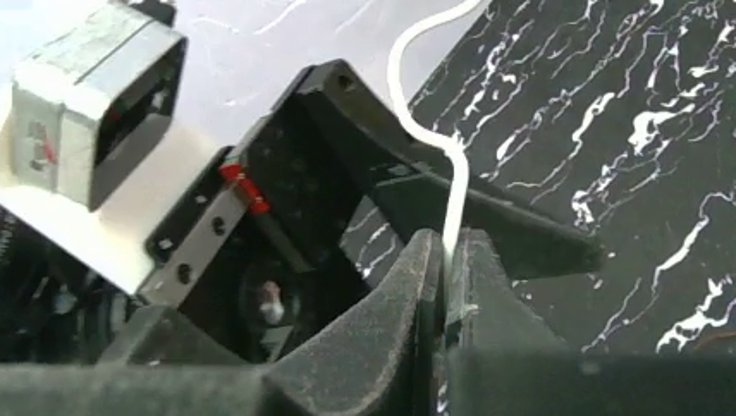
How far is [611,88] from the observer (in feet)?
1.966

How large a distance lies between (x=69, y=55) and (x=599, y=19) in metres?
0.545

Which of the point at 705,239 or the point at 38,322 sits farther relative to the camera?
the point at 705,239

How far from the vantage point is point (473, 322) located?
93 mm

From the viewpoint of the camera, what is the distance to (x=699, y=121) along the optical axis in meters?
0.530

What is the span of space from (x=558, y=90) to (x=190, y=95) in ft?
1.090

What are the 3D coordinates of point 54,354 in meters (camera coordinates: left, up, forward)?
(0.097, -0.046, 0.256)

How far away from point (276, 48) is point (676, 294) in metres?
0.432

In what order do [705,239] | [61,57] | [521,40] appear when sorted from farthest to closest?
1. [521,40]
2. [705,239]
3. [61,57]

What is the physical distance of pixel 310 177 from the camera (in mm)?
263

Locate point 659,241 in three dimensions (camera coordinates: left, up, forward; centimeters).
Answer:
(-20.7, -2.4, 50.8)

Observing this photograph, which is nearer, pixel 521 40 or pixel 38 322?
pixel 38 322

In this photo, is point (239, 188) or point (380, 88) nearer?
point (239, 188)

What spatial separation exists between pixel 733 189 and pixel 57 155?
437 mm

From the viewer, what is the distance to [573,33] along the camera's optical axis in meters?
0.656

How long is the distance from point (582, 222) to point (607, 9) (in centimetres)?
21.6

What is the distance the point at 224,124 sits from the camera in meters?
0.732

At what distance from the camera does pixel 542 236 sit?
0.868 ft

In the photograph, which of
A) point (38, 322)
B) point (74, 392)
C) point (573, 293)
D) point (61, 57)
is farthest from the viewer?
point (573, 293)

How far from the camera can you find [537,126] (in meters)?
0.634

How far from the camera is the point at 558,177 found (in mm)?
593

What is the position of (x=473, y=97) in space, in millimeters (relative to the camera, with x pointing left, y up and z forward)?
(-102, 106, 703)

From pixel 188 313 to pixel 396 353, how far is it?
0.150 metres
